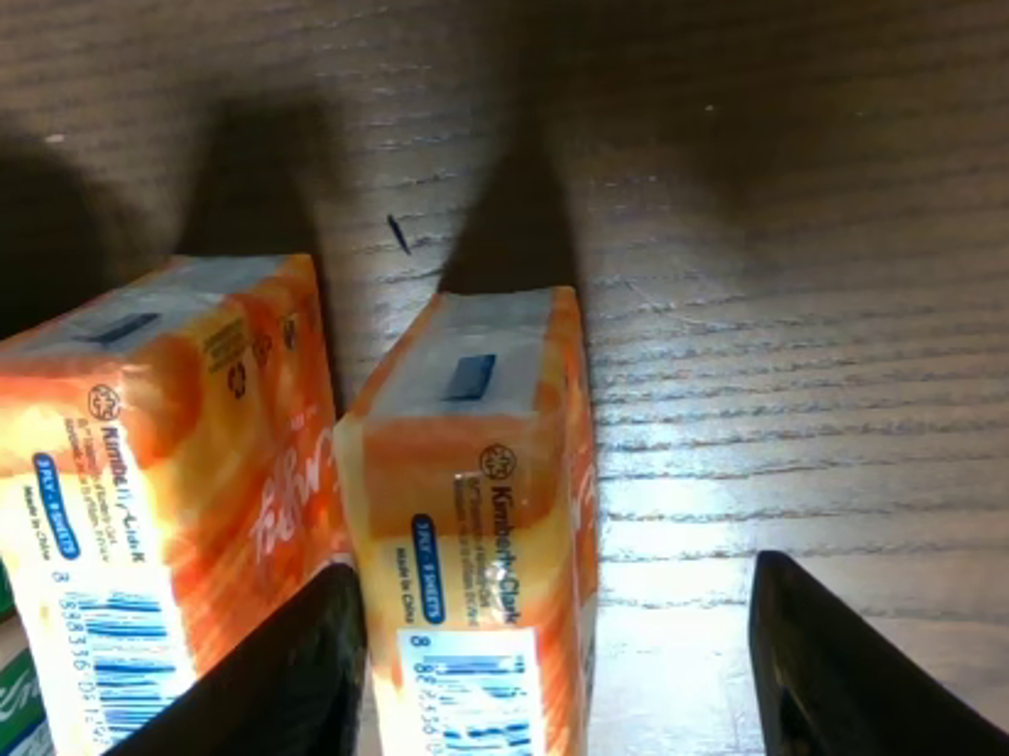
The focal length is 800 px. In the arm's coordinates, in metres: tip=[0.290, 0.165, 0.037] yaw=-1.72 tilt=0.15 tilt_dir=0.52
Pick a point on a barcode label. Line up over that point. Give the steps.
Barcode label: at (468, 671)
Where the gripper would land: (539, 630)
Offset right in the image ≈ -0.008 m
Offset up in the image ≈ -0.005 m
Image right, in the arm's axes = (cos(yaw), sin(yaw)) = (cos(-1.72), sin(-1.72)) = (-0.149, -0.989)
Image up, in the arm's axes = (-sin(yaw), cos(yaw)) = (0.989, -0.149)
Move = offset right × image right + offset up × image up = -0.008 × (-0.149, -0.989) + (-0.005) × (0.989, -0.149) = (-0.004, 0.009) m
New position = tip + move = (0.290, 0.165) + (-0.004, 0.009) = (0.286, 0.174) m
Length of the move = √((-0.004)² + 0.009²) = 0.010 m
Lined up to begin with (within 0.02 m)? 0.010 < 0.02, so yes
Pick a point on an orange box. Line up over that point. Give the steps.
Orange box: at (148, 414)
Where the gripper would land: (539, 630)
Offset right in the image ≈ -0.044 m
Offset up in the image ≈ 0.026 m
Image right, in the arm's axes = (cos(yaw), sin(yaw)) = (cos(-1.72), sin(-1.72)) = (-0.149, -0.989)
Image up, in the arm's axes = (-sin(yaw), cos(yaw)) = (0.989, -0.149)
Move = offset right × image right + offset up × image up = -0.044 × (-0.149, -0.989) + 0.026 × (0.989, -0.149) = (0.032, 0.040) m
New position = tip + move = (0.290, 0.165) + (0.032, 0.040) = (0.322, 0.205) m
Length of the move = √(0.032² + 0.040²) = 0.051 m
Lined up to begin with (within 0.02 m)? 0.051 ≥ 0.02, so no
